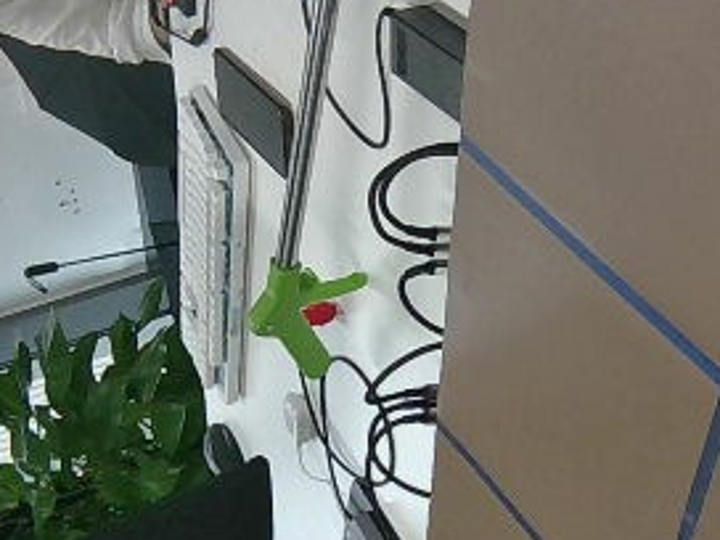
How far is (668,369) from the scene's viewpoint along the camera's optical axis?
618mm

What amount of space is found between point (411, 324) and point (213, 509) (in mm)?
240

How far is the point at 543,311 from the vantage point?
708 millimetres

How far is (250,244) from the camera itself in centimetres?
137.9

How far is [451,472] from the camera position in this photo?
893 millimetres

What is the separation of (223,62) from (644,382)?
710 millimetres

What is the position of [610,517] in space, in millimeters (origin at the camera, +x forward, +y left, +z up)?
(711, -147, -145)

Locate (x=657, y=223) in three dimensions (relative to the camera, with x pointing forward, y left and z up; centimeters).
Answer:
(59.1, -14.3, 2.2)

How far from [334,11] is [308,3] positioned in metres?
0.178

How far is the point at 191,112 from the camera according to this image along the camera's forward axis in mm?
1347

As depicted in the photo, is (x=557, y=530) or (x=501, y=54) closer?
(x=501, y=54)

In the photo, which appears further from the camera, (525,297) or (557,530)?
(557,530)

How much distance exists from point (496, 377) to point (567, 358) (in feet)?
0.299

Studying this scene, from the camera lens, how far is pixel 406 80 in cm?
87.2

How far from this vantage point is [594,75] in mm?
602

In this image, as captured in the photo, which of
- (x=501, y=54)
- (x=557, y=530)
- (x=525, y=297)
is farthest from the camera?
(x=557, y=530)

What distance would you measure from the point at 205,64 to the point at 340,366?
0.350 metres

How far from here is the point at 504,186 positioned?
0.707 metres

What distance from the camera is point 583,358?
2.245 ft

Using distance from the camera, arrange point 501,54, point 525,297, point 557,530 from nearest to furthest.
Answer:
point 501,54
point 525,297
point 557,530

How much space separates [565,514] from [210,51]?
714 millimetres

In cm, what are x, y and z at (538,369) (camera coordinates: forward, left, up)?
(73.4, -10.7, -6.0)
